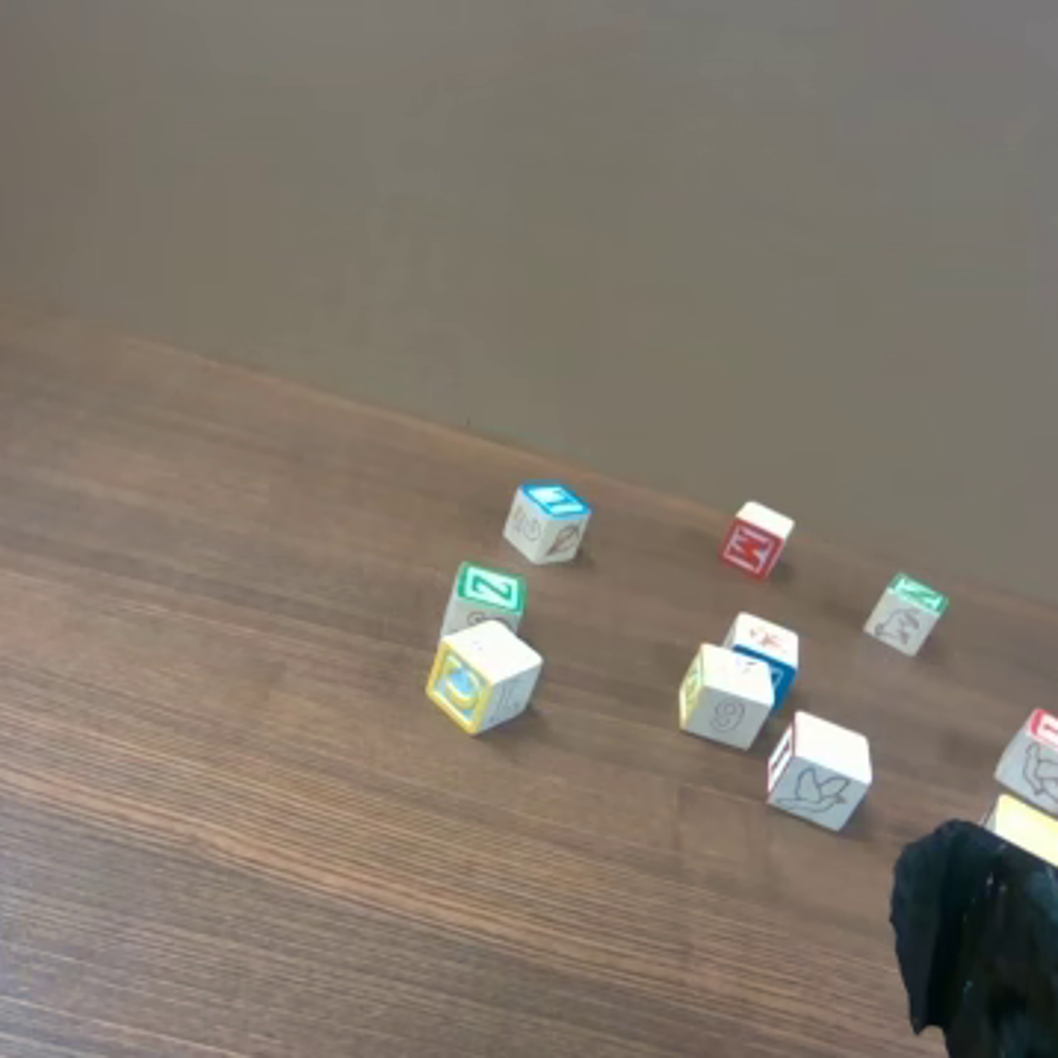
Which direction, right or left, gets the airplane cube at (x=823, y=755) over to the yellow cube at (x=1032, y=823)?
Answer:
right
With an aperture of 0.57 inches, is the gripper too narrow for the airplane cube at (x=823, y=755)?
Answer:
Yes
